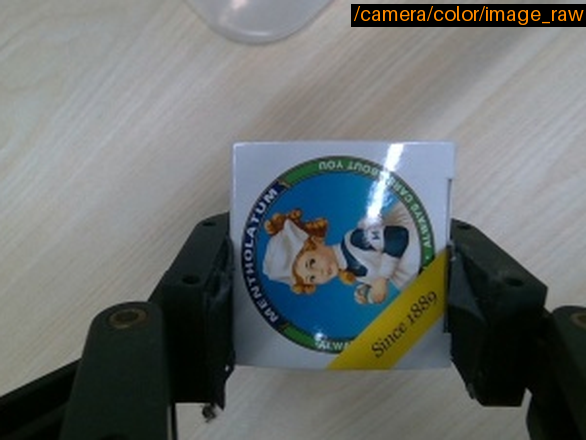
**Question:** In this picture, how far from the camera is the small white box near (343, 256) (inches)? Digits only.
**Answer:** 3.5

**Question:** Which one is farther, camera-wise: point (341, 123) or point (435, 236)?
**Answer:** point (341, 123)

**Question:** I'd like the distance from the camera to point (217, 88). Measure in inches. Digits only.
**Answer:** 6.7

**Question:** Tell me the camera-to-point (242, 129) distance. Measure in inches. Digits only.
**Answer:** 6.6

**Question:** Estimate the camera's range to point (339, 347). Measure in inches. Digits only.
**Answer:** 3.5

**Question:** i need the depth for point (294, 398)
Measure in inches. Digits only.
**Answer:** 6.5

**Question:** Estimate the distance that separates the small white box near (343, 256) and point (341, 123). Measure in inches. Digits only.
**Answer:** 3.6

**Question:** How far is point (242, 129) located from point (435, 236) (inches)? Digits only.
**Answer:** 4.0

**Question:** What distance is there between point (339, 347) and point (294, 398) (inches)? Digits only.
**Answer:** 3.5

